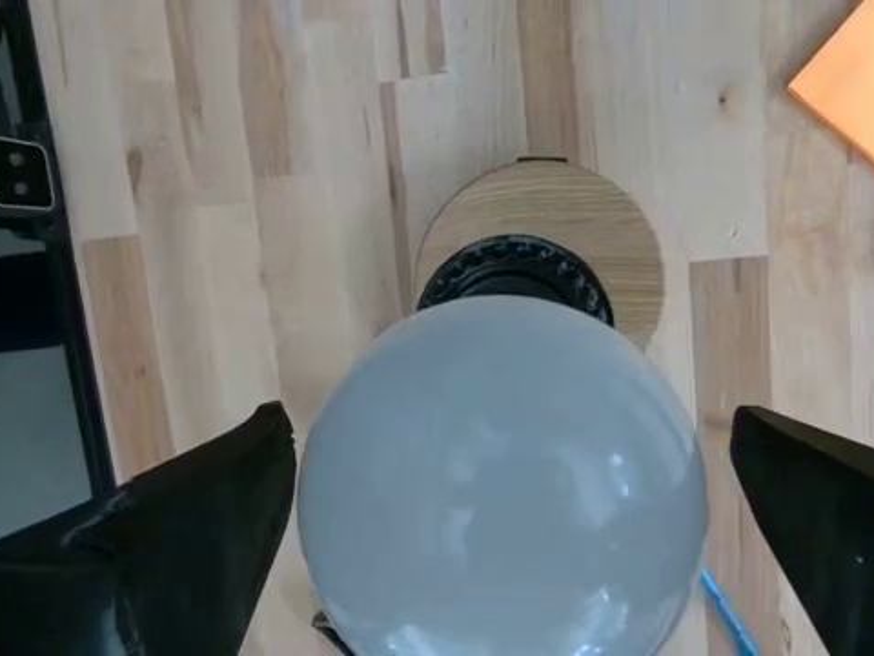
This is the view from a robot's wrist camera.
In an image editor, if I drag the disc horizontally until it overlaps the gripper, which direction, right or left, do I drag? Left
Should a hand pushing the disc toward the gripper rest on its left side, camera's view? No
If a portrait-mode effect kept the foreground crisp and blurred the background, which of the bulb or the disc would end up blurrier? The disc
A curtain is lowered over the photo from its top edge. Which of the disc or the bulb gets covered first? The disc
